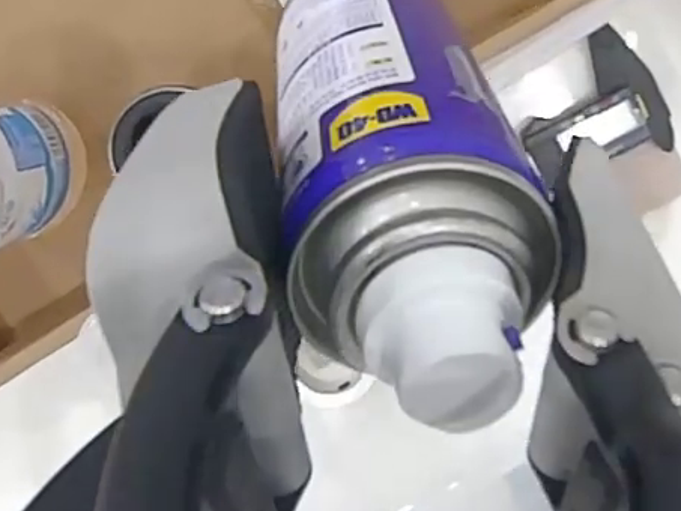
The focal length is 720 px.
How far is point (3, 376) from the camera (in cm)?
28.9
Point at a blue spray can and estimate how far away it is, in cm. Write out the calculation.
Pixel: (399, 172)
Edge pixels: (282, 202), (543, 185)
Size in the image = sqrt((543 - 282)^2 + (202 - 185)^2) = 262 px
Physical size: about 4.1 cm
Depth = focal length * physical size / size in the image = 720 * 4.1 / 262 = 11.3 cm
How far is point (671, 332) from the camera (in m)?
0.10
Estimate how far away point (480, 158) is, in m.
0.11
